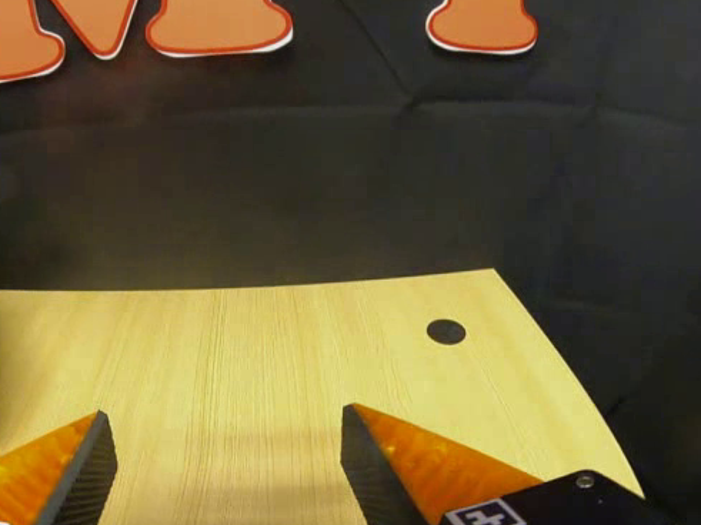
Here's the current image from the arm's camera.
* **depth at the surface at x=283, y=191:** 53.8 cm
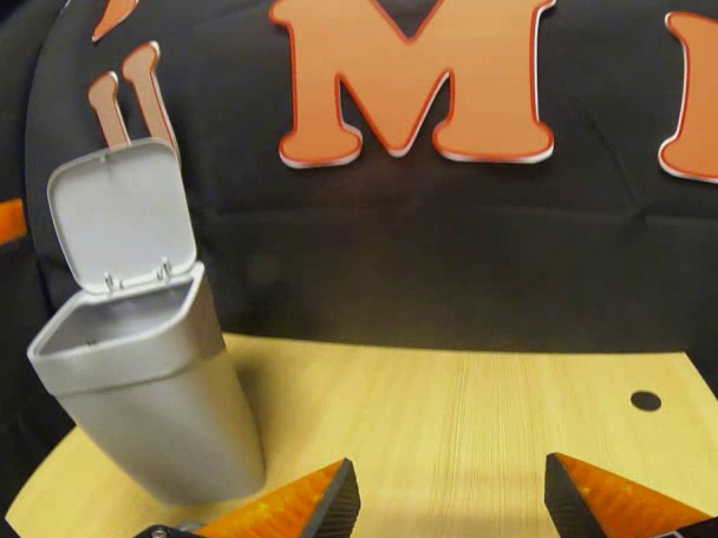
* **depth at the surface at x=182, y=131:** 51.1 cm
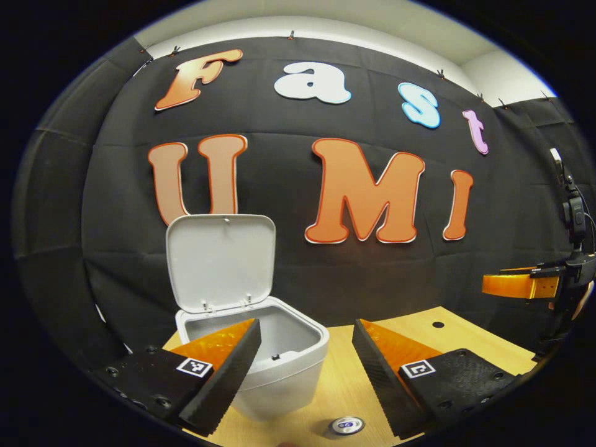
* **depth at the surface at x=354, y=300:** 64.2 cm
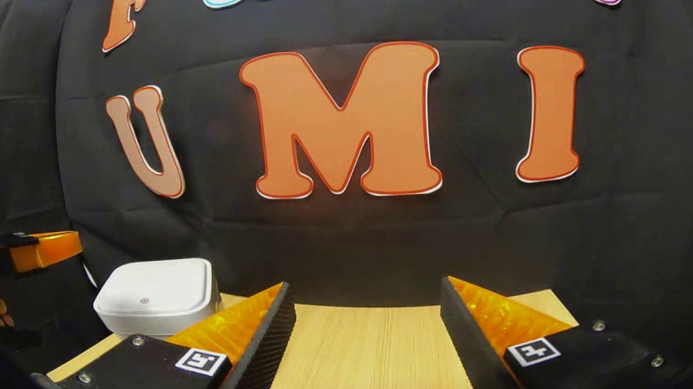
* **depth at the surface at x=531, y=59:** 42.5 cm
